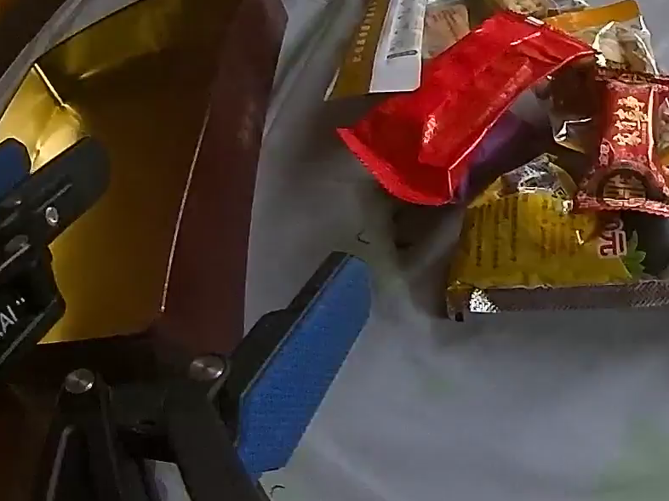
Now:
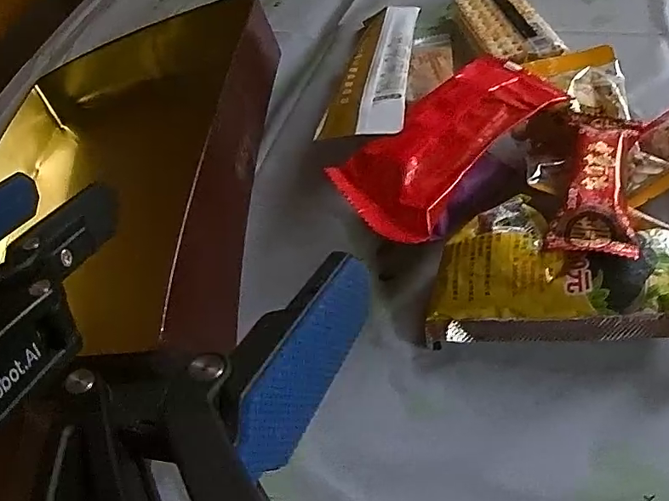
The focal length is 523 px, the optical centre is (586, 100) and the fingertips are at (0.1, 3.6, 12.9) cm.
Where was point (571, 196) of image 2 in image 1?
[603, 153]
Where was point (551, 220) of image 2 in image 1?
[580, 179]
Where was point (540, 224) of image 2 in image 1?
[567, 184]
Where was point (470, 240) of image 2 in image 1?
[493, 202]
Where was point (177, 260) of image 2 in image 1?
[177, 238]
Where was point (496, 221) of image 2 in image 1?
[522, 181]
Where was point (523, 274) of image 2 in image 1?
[552, 237]
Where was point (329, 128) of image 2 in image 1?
[341, 88]
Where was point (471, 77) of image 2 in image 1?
[490, 32]
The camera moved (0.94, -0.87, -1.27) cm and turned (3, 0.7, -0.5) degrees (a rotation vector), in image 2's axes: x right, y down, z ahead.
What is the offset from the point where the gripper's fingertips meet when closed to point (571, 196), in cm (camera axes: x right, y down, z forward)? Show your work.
Match in image 1: (603, 153)
Lens distortion: small
Corrected for the turn = (603, 153) rotated by (-3, -0.7, 0.5) degrees = (596, 181)
Disparity in x = 596 − 571 = 25 px
Pixels from centre = 596 − 586 = 10 px
Depth = (focal length × move right − pixels from centre × move ahead) ÷ disparity = (523 × 0.94 − 10 × (-1.27)) ÷ 25 = (491.62 − (-12.7)) ÷ 25 = 504.32 ÷ 25 = 20.2 cm
Right of the camera = (x − centre x) × depth ÷ focal length = (571 − 586) × 20.2 ÷ 523 = -0.6 cm
Down from the camera = (y − centre y) × depth ÷ focal length = (196 − 100) × 20.2 ÷ 523 = 3.7 cm
From the fingertips = (right, down, depth) − fingertips = (-0.6, 3.7, 20.2) − (0.1, 3.6, 12.9) = (-0.7, 0.1, 7.3) cm
Is that point where the fingertips would close? no
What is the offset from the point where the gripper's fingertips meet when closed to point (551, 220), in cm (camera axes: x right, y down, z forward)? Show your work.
Match in image 1: (580, 179)
Lens distortion: small
Corrected for the turn = (580, 179) rotated by (-3, -0.7, 0.5) degrees = (573, 207)
Disparity in x = 573 − 551 = 22 px
Pixels from centre = 573 − 586 = -13 px
Depth = (focal length × move right − pixels from centre × move ahead) ÷ disparity = (523 × 0.94 − (-13) × (-1.27)) ÷ 22 = (491.62 − 16.51) ÷ 22 = 475.11 ÷ 22 = 21.6 cm
Right of the camera ≈ -1.5 cm
Down from the camera ≈ 5.1 cm
From the fingertips = (right, down, depth) − fingertips = (-1.5, 5.1, 21.6) − (0.1, 3.6, 12.9) = (-1.6, 1.5, 8.7) cm
Is that point where the fingertips would close? no
